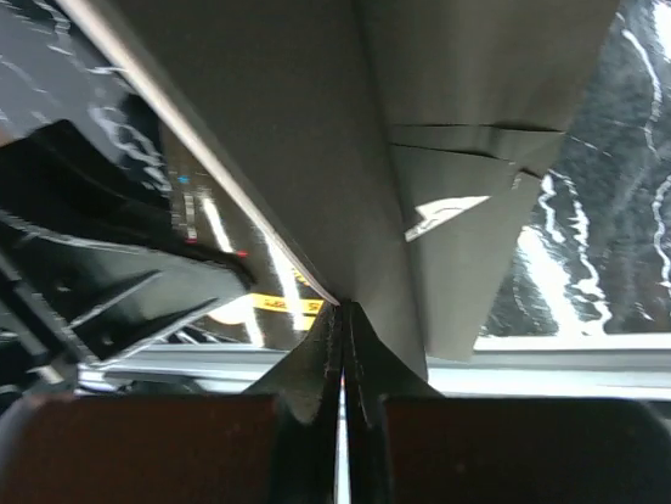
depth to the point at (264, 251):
18.3 centimeters
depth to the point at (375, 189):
16.0 centimeters
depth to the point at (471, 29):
14.0 centimeters
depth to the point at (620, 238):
18.0 centimeters
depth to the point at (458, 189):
18.2 centimeters
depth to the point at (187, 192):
17.5 centimeters
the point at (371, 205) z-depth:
15.7 centimeters
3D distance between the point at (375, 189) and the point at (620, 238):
10.0 centimeters
